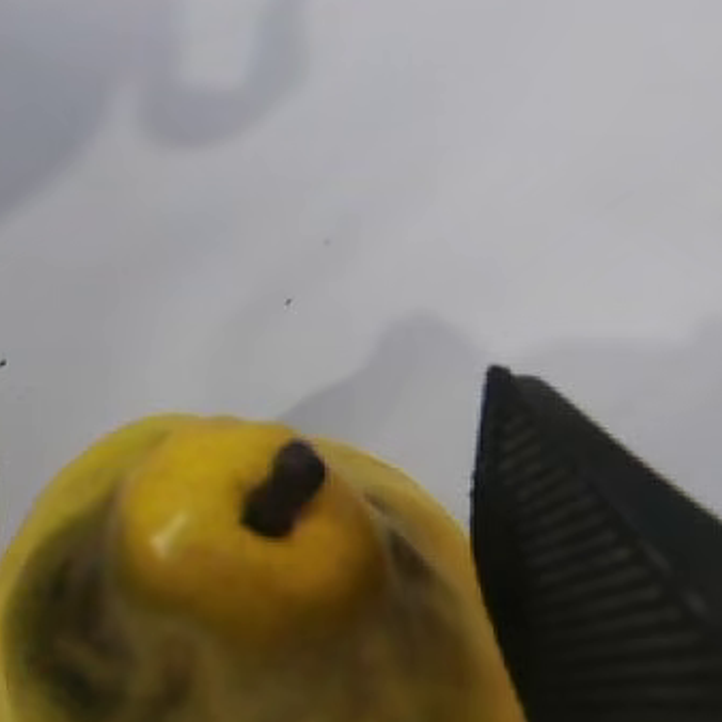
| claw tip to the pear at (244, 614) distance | 31 mm |
